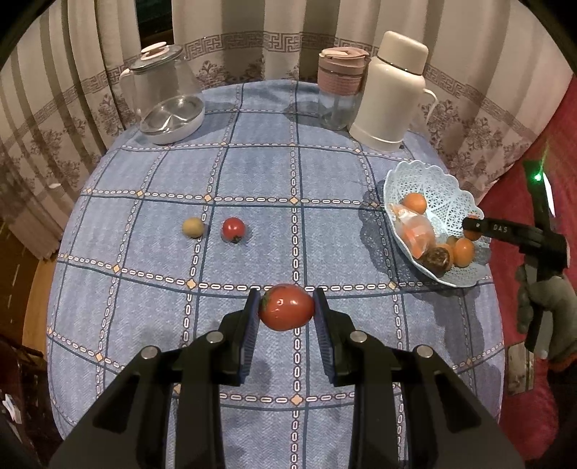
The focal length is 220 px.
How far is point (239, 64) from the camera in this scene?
1.464ft

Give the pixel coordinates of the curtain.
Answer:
(71, 108)

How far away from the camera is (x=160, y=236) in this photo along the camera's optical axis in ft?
0.91

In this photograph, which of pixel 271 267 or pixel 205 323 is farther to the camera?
pixel 271 267

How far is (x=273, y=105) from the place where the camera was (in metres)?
0.45

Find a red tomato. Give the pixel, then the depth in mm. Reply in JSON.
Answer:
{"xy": [285, 306], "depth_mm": 108}

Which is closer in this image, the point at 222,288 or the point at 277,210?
the point at 222,288

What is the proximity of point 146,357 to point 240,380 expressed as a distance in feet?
0.12

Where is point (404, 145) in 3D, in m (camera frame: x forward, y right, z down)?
(0.426, 0.270, -0.212)

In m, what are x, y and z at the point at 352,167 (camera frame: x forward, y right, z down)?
(0.360, 0.113, -0.121)

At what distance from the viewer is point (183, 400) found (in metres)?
0.04

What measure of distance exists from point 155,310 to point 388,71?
1.641 ft

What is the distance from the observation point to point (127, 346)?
7.75 inches

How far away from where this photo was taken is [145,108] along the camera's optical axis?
0.36 m

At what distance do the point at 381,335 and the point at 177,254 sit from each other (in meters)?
0.28

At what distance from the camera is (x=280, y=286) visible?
4.56 inches

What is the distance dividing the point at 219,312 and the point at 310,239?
0.15 metres

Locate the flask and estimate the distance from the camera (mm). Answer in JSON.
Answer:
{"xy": [389, 90], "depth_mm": 292}

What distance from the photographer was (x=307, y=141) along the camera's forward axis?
0.39m

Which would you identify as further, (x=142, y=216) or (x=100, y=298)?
(x=142, y=216)

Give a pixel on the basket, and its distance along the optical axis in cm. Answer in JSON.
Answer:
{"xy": [443, 195], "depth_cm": 32.2}
